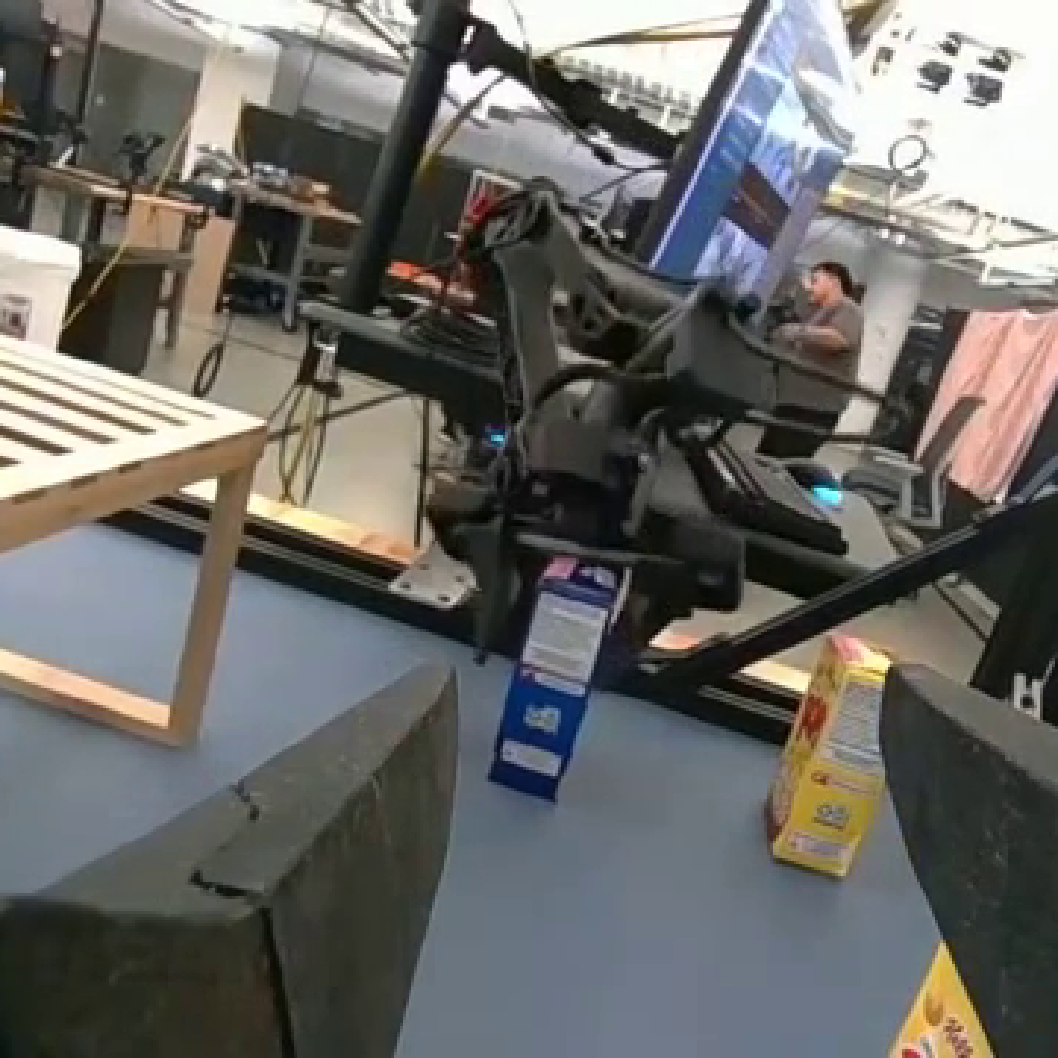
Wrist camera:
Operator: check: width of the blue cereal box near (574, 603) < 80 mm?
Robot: yes
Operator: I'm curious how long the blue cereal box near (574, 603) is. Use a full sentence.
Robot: Lengthwise, the blue cereal box near (574, 603) comes in at around 132 mm.
